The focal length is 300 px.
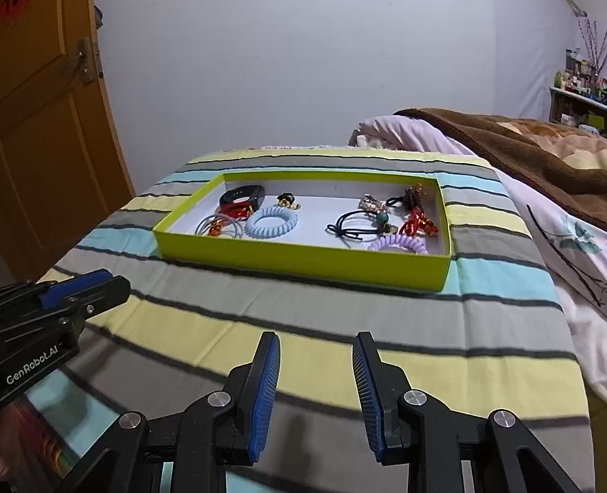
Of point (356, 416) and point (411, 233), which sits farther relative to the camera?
point (411, 233)

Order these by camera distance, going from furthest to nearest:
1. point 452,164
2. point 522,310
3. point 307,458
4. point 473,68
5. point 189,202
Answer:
point 473,68 → point 452,164 → point 189,202 → point 522,310 → point 307,458

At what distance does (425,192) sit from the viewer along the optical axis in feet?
1.046

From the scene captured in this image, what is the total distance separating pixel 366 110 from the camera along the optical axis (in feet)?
4.557

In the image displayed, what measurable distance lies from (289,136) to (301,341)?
4.396 feet

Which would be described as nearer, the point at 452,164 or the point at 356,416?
the point at 356,416

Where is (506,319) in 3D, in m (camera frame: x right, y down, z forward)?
(0.150, 0.052, 0.181)

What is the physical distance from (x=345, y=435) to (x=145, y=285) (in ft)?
0.752

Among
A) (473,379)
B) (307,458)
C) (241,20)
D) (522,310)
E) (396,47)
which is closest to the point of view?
(307,458)

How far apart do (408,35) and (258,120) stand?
89.7 centimetres

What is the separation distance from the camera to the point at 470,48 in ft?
4.120

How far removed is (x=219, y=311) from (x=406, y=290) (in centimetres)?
14.9

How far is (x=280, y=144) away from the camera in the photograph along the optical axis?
140.4 centimetres

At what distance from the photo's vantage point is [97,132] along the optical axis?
870mm

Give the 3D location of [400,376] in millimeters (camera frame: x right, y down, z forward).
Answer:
(32, 42, 88)

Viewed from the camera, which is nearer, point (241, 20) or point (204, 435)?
point (204, 435)

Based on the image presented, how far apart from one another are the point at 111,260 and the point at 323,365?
289 millimetres

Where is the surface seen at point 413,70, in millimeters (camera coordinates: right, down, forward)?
(563, -932, 1303)

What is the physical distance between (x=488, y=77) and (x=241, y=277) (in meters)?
1.942

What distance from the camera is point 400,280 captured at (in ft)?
0.727

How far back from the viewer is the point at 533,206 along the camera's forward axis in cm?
38.6

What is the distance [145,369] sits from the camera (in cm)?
18.3

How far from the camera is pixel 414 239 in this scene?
25.1cm
